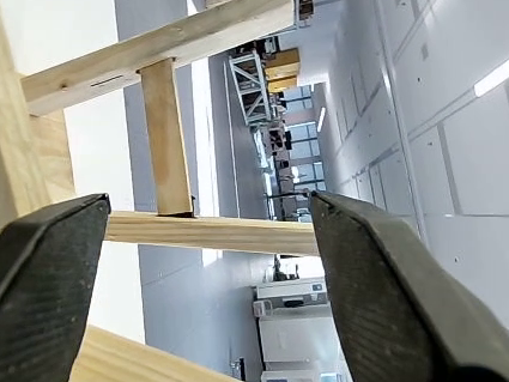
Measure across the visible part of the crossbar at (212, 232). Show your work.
Physical span ≈ 2.1 cm
Edge pixels: (211, 248), (214, 217)
Span in the image = √((214 - 211)² + (248 - 217)²) = 31 px
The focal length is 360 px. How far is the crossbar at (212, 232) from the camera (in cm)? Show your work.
Distance = focal length · physical span / span in the image = 360 · 2.1 / 31 = 24.4 cm
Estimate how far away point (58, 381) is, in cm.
7.8
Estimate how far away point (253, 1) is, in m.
0.219
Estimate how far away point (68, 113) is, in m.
0.360
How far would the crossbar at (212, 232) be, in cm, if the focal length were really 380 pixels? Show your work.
Distance = focal length · physical span / span in the image = 380 · 2.1 / 31 = 25.7 cm
